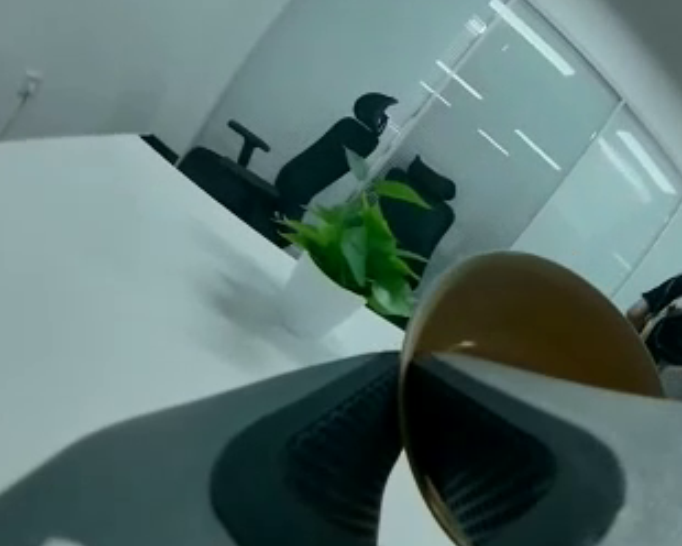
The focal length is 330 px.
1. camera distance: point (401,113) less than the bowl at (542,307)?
no
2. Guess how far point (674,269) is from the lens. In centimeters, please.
193.9 cm, roughly.
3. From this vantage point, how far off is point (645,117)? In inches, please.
About 60.2 in.
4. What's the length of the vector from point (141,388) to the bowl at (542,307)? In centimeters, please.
Looks like 28.1 cm.
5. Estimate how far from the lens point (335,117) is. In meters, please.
I'd say 1.872 m.
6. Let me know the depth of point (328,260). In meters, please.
It's about 0.387 m away.
